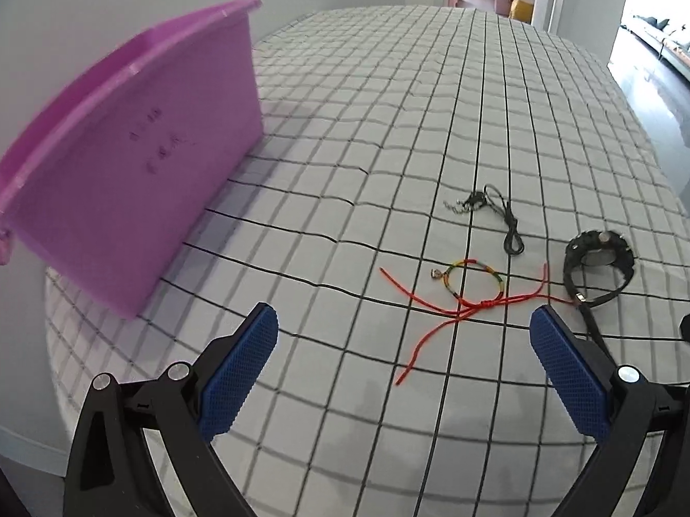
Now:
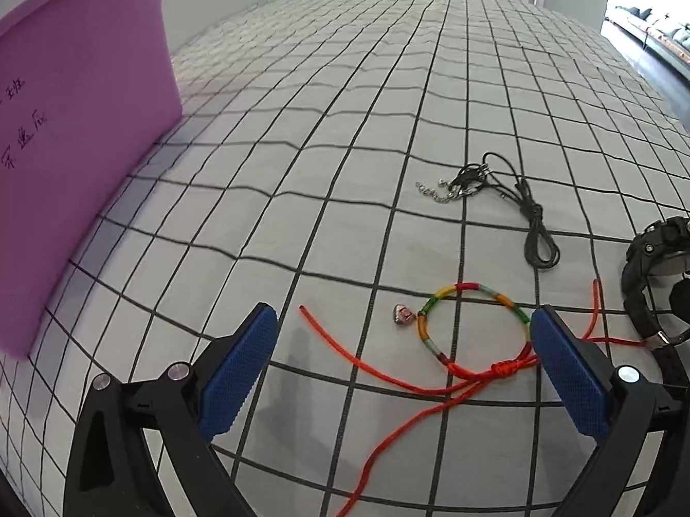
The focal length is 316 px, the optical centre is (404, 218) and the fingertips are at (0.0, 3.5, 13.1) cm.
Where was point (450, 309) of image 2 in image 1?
[460, 272]
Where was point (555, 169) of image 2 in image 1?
[532, 194]
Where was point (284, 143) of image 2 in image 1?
[356, 168]
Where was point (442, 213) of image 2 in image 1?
[458, 220]
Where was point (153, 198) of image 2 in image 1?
[258, 199]
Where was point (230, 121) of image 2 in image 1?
[309, 145]
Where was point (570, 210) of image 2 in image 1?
[536, 222]
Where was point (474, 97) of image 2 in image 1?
[484, 137]
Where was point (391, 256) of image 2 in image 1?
[429, 243]
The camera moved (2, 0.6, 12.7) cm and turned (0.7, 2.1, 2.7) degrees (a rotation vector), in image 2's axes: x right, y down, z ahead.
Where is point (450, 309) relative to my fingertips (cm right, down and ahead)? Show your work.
Match in image 1: (460, 272)
Lens distortion: small
Corrected for the turn = (460, 272) rotated by (-0.7, -2.1, -2.7) degrees = (451, 273)
Shift in y = 273 - 309 = -36 px
Pixels from centre = 273 - 218 = 55 px
Depth = (focal length * move down - pixels from centre * move ahead) / shift = (316 * 0.6 - 55 * 12.7) / (-36) = (189.6 - 698.5) / (-36) = -508.9 / (-36) = 14.1 cm
Right of the camera = (x - centre x) * depth / focal length = (450 - 404) * 14.1 / 316 = 2.1 cm
Down from the camera = (y - centre y) * depth / focal length = (309 - 218) * 14.1 / 316 = 4.1 cm
Offset = (right, down, depth) - fingertips = (2.1, 4.1, 14.1) - (0.0, 3.5, 13.1) = (2.1, 0.6, 1.0) cm
Between the fingers? maybe
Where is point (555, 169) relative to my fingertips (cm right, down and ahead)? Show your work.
Match in image 1: (532, 194)
Lens distortion: significant, but it mostly cancels in the depth
Corrected for the turn = (532, 194) rotated by (-0.7, -2.1, -2.7) degrees = (517, 193)
Shift in x = 517 - 555 = -38 px
Pixels from centre = 517 - 404 = 113 px
Depth = (focal length * move right - pixels from centre * move ahead) / shift = (316 * 2 - 113 * 12.7) / (-38) = (632 - 1435.1) / (-38) = -803.1 / (-38) = 21.1 cm
Right of the camera ≈ 11.1 cm
Down from the camera ≈ -3.6 cm
Offset = (right, down, depth) - fingertips = (11.1, -3.6, 21.1) - (0.0, 3.5, 13.1) = (11.1, -7.1, 8.0) cm
Between the fingers? no
